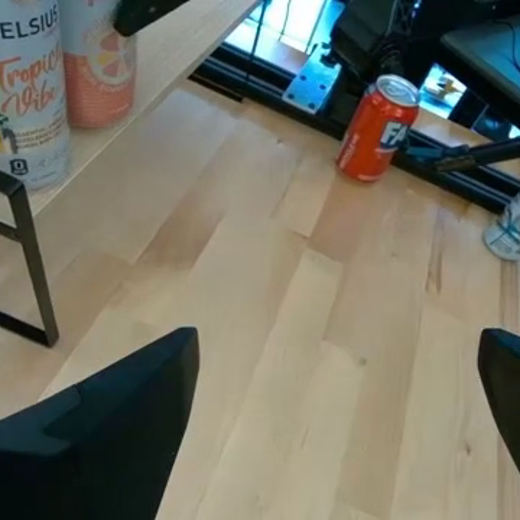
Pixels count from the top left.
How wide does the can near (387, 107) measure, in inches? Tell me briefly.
The estimated width of the can near (387, 107) is 2.4 inches.

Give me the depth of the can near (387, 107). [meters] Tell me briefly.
The z-distance from the camera to the can near (387, 107) is 0.509 meters.

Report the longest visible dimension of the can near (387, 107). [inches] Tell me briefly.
At full length, the can near (387, 107) measures close to 5.0 inches.

